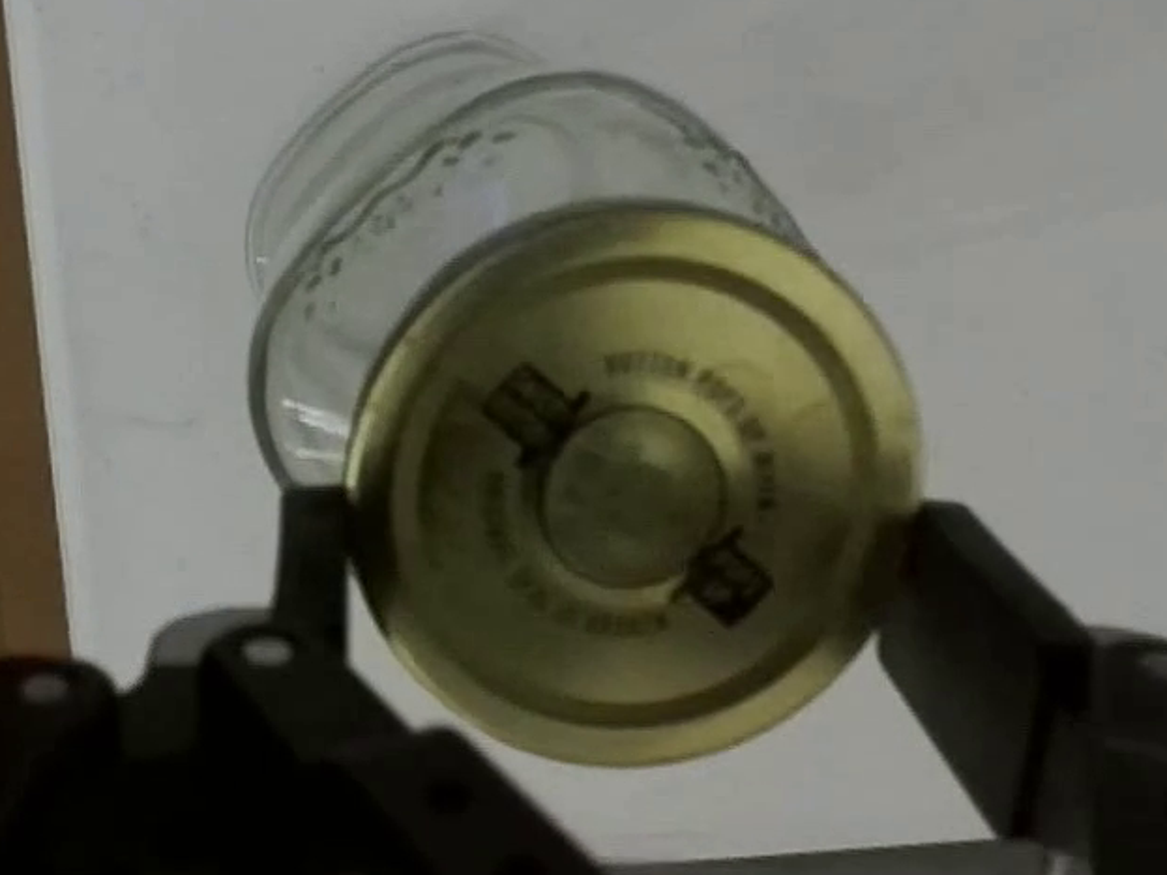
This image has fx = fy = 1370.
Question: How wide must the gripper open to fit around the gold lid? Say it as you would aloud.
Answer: Six centimetres

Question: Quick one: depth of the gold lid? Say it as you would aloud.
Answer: Fifteen centimetres

